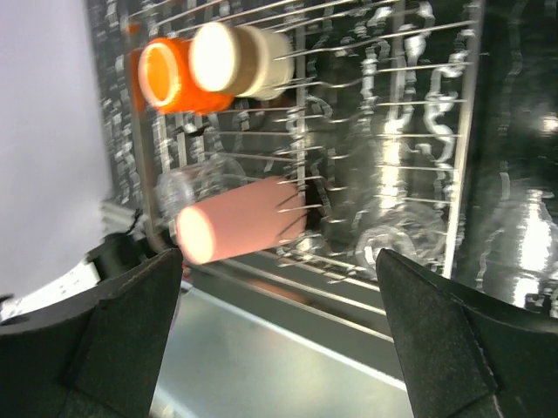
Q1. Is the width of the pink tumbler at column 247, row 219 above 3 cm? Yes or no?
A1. yes

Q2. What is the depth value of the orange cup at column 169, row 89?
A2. Looks like 39.6 cm.

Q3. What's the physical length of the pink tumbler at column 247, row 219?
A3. Around 15.9 cm, longest side.

